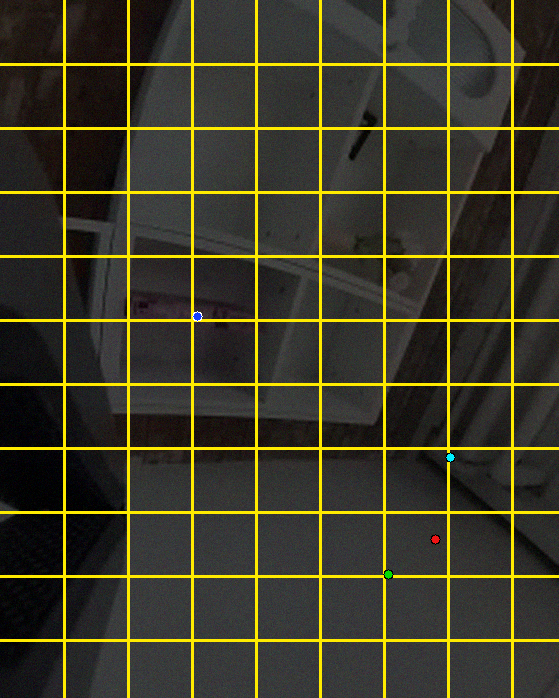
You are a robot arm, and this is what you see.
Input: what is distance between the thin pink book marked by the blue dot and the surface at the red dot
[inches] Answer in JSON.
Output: {"value_in": 40.0}
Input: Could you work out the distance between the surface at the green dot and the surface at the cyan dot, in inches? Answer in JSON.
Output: {"value_in": 28.2}
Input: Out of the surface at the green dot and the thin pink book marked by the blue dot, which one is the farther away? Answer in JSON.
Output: {"value": "surface at the green dot"}
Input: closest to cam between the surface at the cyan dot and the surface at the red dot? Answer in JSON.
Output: {"value": "surface at the red dot"}
